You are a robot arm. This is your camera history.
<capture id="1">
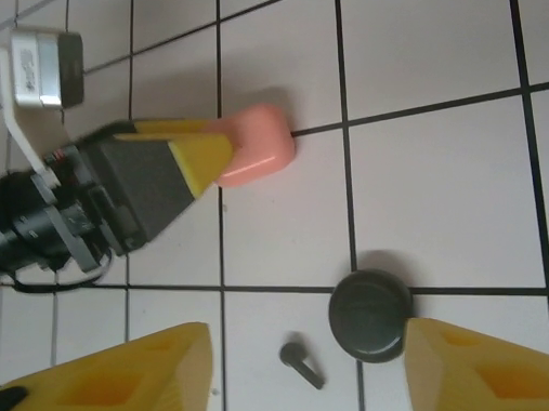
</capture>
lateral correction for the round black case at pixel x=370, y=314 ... 36 millimeters right.
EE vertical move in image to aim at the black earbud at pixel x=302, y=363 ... Down.
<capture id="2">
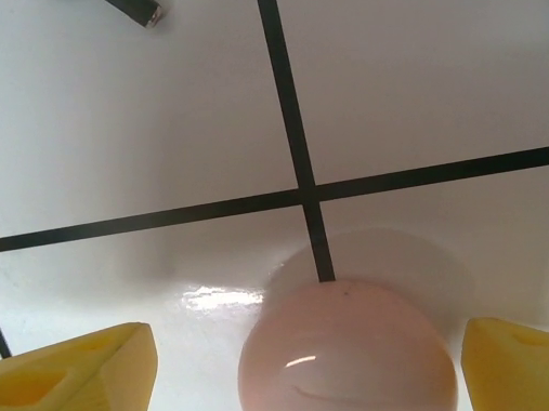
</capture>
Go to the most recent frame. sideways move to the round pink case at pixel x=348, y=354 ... 9 millimeters right.
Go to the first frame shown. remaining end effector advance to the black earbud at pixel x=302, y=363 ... 112 millimeters.
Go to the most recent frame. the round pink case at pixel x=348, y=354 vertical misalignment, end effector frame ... 3 millimeters down.
